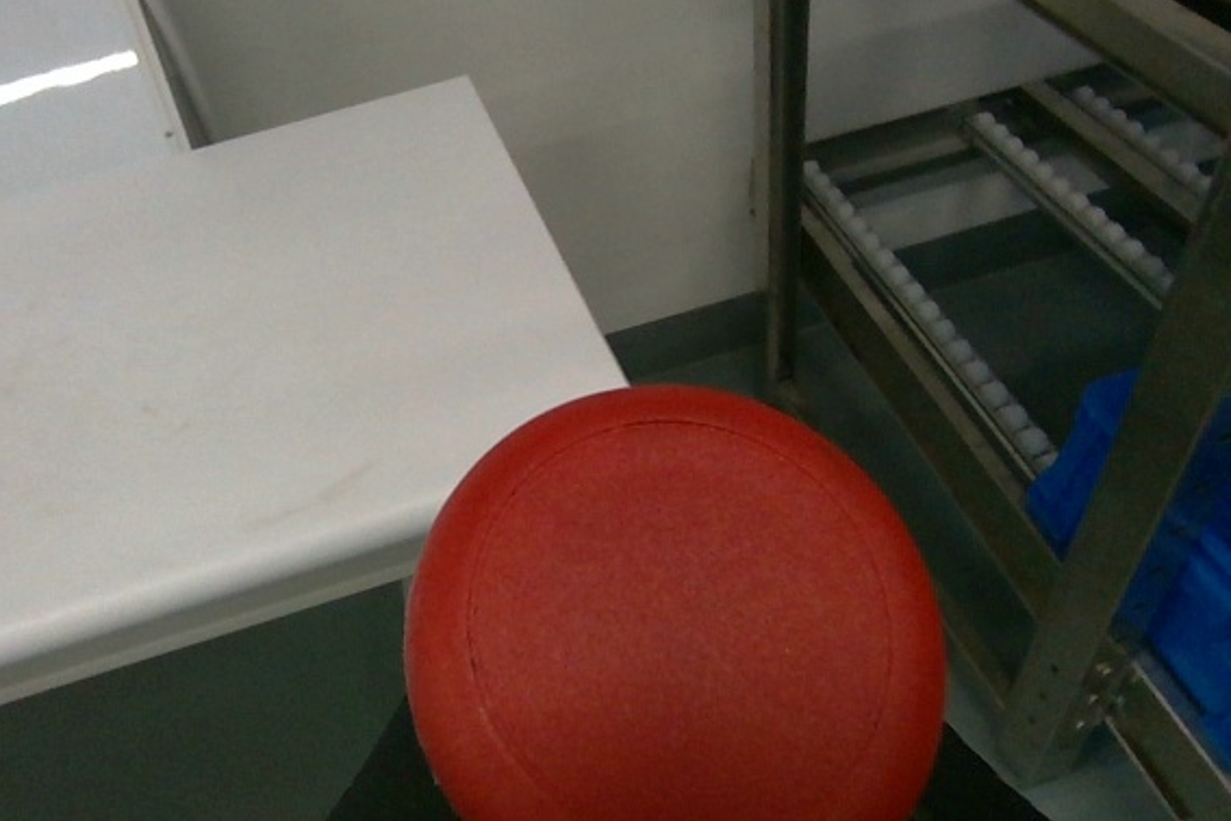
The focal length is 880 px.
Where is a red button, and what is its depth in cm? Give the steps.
Pixel: (678, 646)
Edges: (404, 639), (943, 639)
Apparent span = 943 − 404 = 539 px
Actual span ≈ 4.0 cm
Distance = focal length × actual span ÷ apparent span = 880 × 4.0 ÷ 539 = 6.5 cm
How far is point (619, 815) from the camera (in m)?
0.059
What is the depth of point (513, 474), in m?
0.068
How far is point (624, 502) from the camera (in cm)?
6.6
